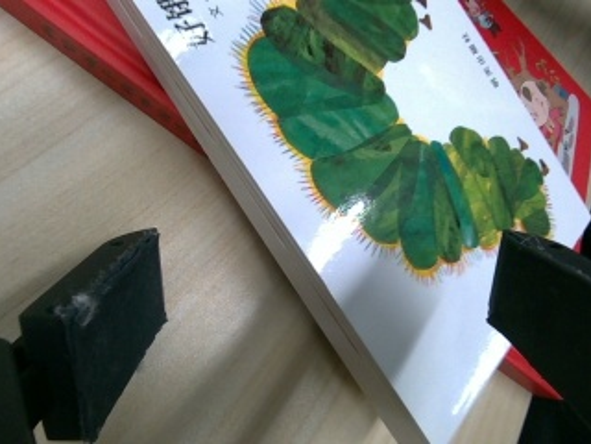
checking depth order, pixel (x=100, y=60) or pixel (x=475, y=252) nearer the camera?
Pixel (x=100, y=60) is nearer.
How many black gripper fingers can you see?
Two black gripper fingers are visible.
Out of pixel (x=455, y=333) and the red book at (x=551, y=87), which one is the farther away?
I'd go with the red book at (x=551, y=87).
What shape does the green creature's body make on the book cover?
A curved, U-like arc
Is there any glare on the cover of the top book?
Yes, bright patches of reflected light show on its glossy cover.
